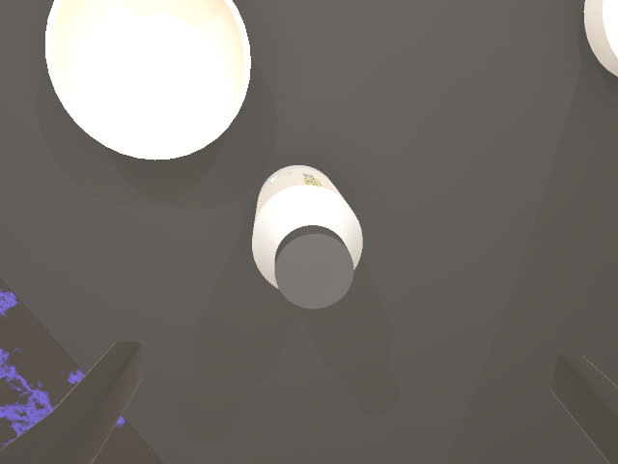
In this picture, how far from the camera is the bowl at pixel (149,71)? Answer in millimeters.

275mm

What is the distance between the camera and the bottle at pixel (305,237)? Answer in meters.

0.183m

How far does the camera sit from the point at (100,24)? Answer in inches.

10.3in

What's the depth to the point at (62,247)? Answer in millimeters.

301mm

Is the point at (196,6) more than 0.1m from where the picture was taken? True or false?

true

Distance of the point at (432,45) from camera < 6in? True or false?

false

